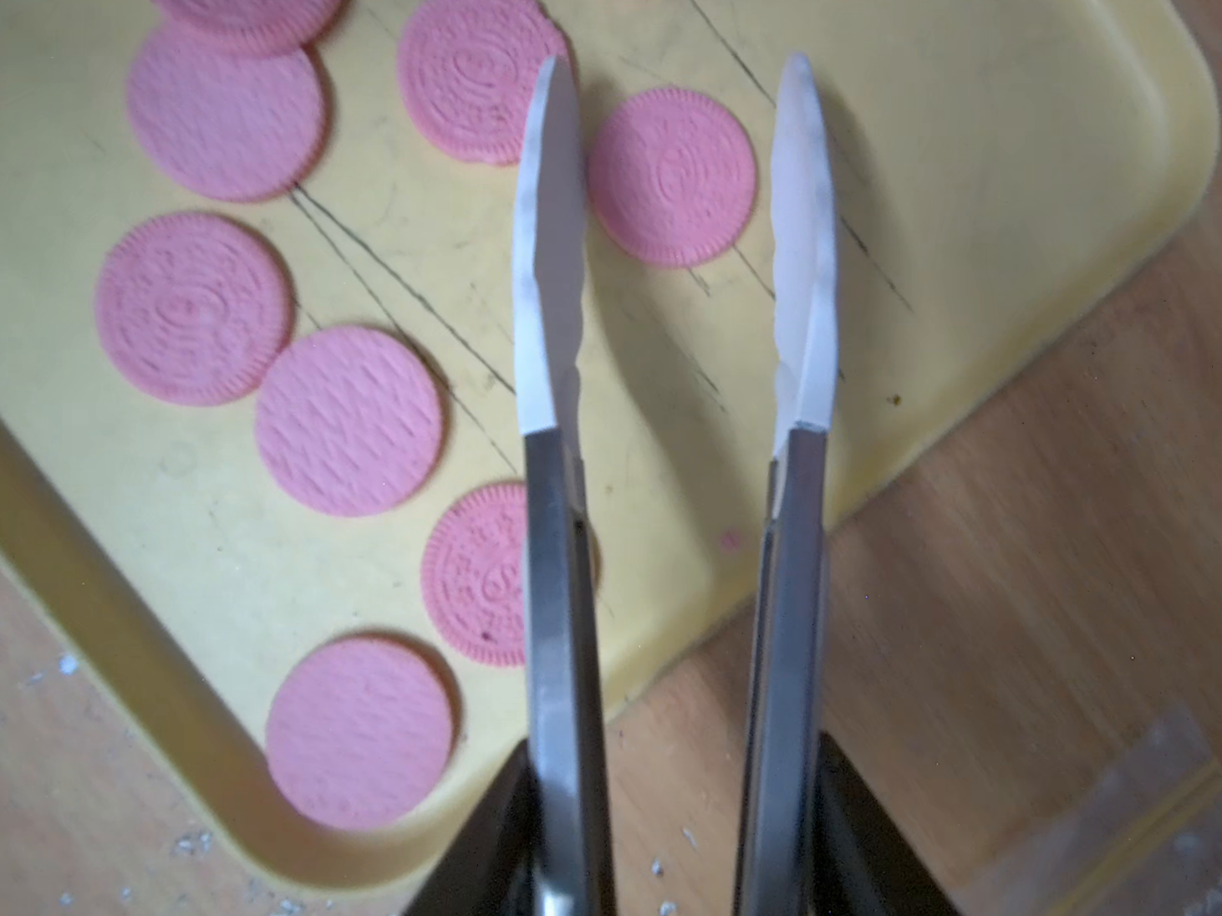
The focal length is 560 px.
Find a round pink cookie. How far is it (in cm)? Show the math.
Pixel: (363, 724)
Endpoints: (294, 668), (424, 797)
Span in the image = sqrt((424 - 294)^2 + (797 - 668)^2) = 183 px
Actual span: about 4.4 cm
Distance = focal length * actual span / span in the image = 560 * 4.4 / 183 = 13.5 cm
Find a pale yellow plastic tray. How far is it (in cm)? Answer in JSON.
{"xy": [1020, 107], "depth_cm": 15.8}
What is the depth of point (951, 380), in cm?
15.6
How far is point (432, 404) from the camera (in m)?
0.139
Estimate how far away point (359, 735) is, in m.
0.138
